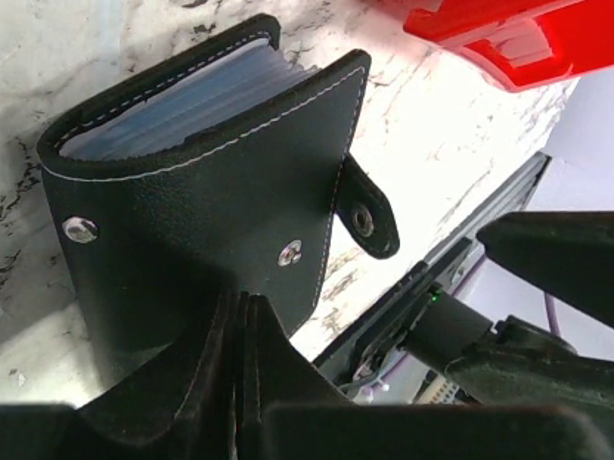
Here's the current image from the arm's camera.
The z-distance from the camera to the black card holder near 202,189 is 114 mm.
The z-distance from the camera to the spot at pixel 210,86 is 124 mm.
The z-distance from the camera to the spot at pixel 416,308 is 485 mm.
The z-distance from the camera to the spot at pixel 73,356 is 150 mm.
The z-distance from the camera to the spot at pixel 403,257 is 404 mm.
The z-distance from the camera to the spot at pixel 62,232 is 108 mm.
